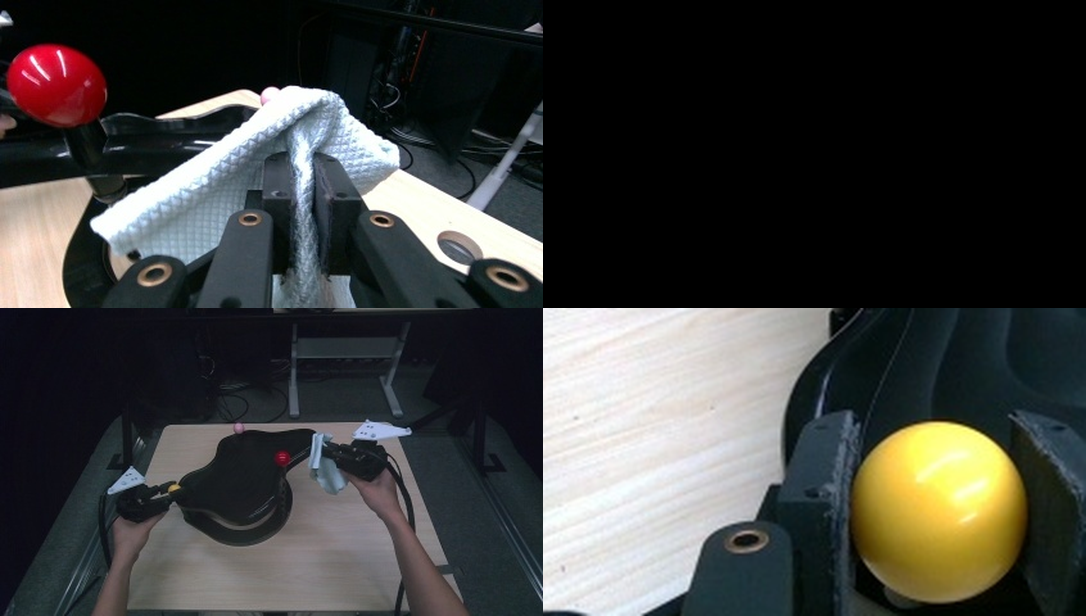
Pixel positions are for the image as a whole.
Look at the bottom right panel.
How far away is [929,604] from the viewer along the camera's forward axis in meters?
0.098

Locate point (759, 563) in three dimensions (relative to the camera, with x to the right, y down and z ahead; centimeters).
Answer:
(-0.6, 1.3, 6.8)

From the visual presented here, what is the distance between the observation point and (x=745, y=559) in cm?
6.9

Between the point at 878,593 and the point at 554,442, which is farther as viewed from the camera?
the point at 554,442

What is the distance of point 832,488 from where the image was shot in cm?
7.8

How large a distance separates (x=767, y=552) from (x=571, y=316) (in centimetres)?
34.3

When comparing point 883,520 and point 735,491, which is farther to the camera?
point 735,491

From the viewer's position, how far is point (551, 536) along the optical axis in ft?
0.816

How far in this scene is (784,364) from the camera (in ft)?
1.075

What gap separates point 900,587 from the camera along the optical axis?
88 mm

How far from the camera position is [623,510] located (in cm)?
25.7

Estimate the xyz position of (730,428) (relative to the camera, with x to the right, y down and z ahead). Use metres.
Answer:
(-0.044, -0.019, 0.291)

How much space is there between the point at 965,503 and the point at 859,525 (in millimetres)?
19

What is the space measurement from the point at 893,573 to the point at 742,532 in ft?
0.088

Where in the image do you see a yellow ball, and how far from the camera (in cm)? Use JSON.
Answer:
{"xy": [937, 512], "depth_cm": 8.3}

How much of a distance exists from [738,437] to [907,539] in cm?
21.2

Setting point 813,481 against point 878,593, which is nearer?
point 813,481

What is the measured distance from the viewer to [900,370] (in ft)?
0.540
